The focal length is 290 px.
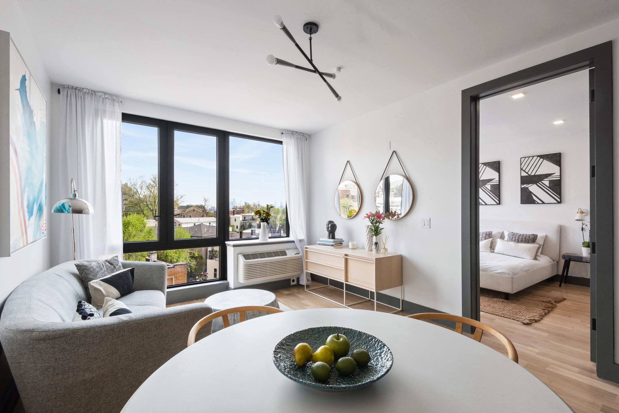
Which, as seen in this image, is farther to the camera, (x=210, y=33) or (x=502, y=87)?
(x=502, y=87)

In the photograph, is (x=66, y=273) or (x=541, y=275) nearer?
(x=66, y=273)

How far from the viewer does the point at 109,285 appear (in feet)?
8.27

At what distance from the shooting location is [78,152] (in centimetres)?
310

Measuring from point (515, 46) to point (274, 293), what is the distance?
4.01 metres

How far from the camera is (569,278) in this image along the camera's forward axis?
476cm

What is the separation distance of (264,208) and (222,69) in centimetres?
241

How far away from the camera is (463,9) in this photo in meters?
1.93

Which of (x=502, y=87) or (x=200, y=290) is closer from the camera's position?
(x=502, y=87)

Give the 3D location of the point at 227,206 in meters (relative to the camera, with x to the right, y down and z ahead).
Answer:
(-1.22, 0.00, 4.36)

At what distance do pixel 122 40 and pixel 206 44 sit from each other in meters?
0.63

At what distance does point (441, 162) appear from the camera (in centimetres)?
312

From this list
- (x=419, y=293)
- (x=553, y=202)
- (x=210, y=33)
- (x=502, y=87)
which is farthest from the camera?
(x=553, y=202)

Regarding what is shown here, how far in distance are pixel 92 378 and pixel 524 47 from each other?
3.59 meters

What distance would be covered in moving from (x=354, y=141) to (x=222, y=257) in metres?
2.57

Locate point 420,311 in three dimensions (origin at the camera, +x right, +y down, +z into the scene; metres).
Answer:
(1.26, 1.19, 3.33)

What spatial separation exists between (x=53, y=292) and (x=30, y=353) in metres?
0.86

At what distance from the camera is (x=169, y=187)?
386 cm

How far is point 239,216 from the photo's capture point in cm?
452

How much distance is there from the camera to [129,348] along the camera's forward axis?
1427 millimetres

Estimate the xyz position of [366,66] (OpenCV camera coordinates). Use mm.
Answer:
(526, -1288, 2691)

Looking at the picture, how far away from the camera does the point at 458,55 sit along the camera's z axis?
2.51m

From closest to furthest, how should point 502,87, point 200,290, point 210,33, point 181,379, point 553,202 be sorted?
point 181,379, point 210,33, point 502,87, point 200,290, point 553,202
